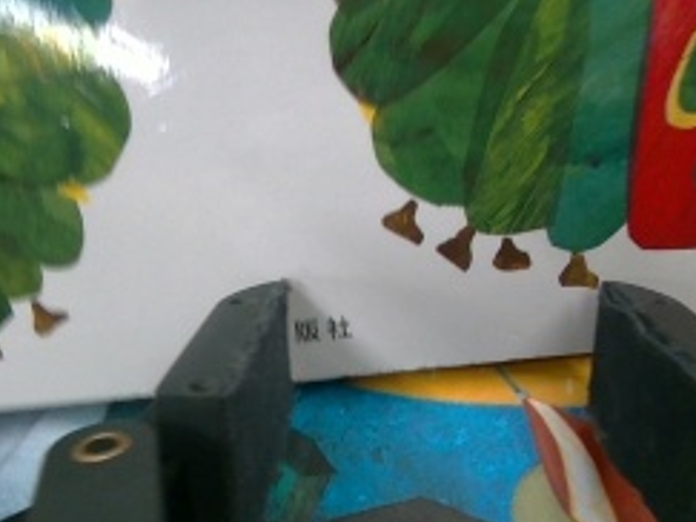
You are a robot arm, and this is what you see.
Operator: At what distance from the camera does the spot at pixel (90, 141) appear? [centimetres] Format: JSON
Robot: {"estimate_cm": 9.9}
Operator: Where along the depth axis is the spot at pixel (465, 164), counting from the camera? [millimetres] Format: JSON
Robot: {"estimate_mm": 88}
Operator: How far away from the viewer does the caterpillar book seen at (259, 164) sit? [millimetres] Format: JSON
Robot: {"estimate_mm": 89}
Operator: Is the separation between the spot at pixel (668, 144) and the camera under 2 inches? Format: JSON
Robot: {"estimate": false}
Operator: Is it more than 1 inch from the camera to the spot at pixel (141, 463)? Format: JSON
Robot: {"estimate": true}
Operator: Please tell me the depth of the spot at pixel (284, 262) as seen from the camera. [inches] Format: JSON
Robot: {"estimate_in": 3.6}
